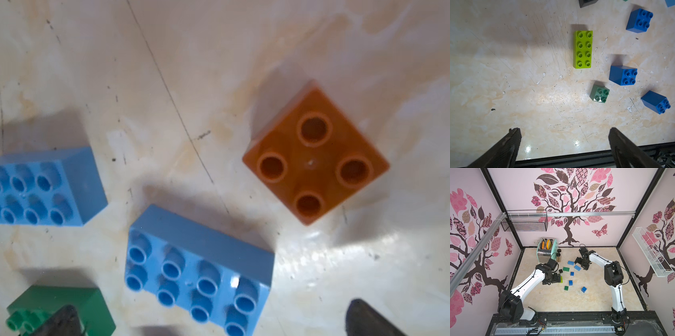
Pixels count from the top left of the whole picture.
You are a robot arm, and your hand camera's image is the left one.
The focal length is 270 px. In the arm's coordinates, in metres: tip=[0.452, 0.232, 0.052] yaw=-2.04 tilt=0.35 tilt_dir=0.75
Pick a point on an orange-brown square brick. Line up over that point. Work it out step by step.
Orange-brown square brick: pixel (315, 154)
Going straight down, the gripper lands at: (228, 281)
Gap right in the picture: about 0.027 m
Gap up in the picture: about 0.055 m
Picture right, in the arm's axes = (cos(yaw), sin(yaw)) = (cos(-2.04), sin(-2.04)) = (-0.452, -0.892)
Picture up, in the arm's axes = (-sin(yaw), cos(yaw)) = (0.892, -0.452)
Move = gap right * picture right + gap up * picture up = 0.027 * (-0.452, -0.892) + 0.055 * (0.892, -0.452) = (0.037, -0.049) m
Target = tip + move = (0.452, 0.232) + (0.037, -0.049) = (0.489, 0.183) m
Distance to move = sqrt(0.037^2 + (-0.049)^2) = 0.061 m
Lined up to begin with (within 0.02 m)? 0.061 >= 0.02, so no
